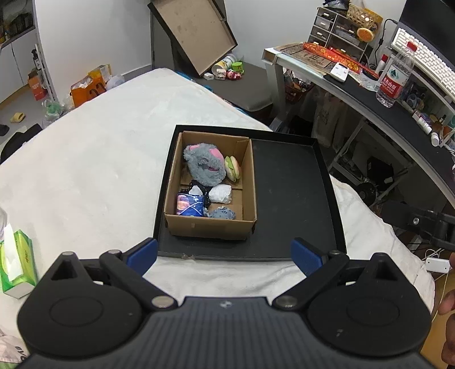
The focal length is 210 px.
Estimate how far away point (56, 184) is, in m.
0.431
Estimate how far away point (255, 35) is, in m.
0.878
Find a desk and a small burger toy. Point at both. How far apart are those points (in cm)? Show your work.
Desk: at (369, 93), depth ≈ 45.2 cm
Small burger toy: at (232, 169), depth ≈ 45.0 cm
Difference in the image plane ≈ 45.7 cm
Depth difference = 45.2 − 45.0 = 0.2 cm
Distance = √(difference in the image plane² + depth difference²) = √(45.7² + 0.2²) = 45.7 cm
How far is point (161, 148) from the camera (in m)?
0.531
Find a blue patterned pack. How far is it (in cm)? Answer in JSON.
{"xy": [190, 204], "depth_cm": 39.8}
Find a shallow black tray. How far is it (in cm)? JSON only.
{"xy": [293, 196], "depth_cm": 49.5}
